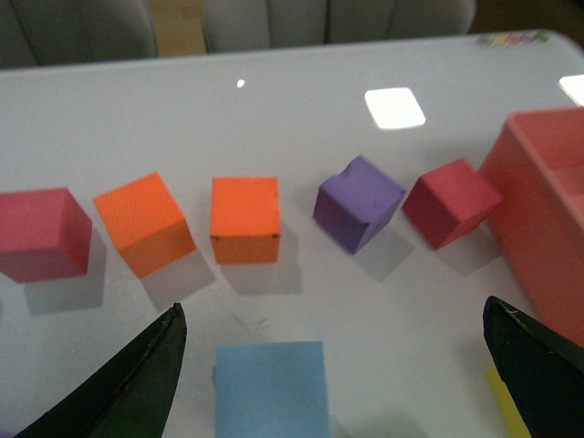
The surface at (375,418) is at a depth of 29.9 cm.
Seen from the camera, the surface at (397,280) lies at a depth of 36.8 cm.
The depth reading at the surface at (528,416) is 8.4 cm.
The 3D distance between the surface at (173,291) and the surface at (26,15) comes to 59.1 cm.
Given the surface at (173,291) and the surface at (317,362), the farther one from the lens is the surface at (173,291).
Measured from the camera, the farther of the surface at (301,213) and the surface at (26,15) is the surface at (26,15).
